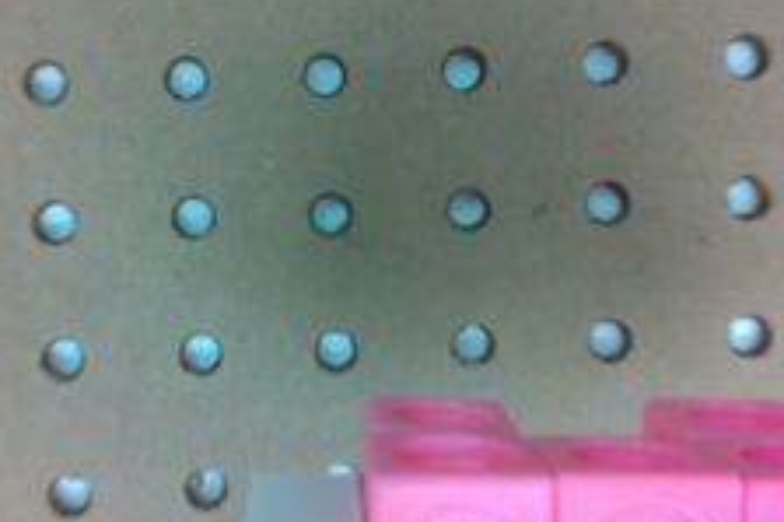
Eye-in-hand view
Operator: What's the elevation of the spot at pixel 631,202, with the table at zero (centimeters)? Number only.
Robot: 0
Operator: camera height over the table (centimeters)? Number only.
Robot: 20
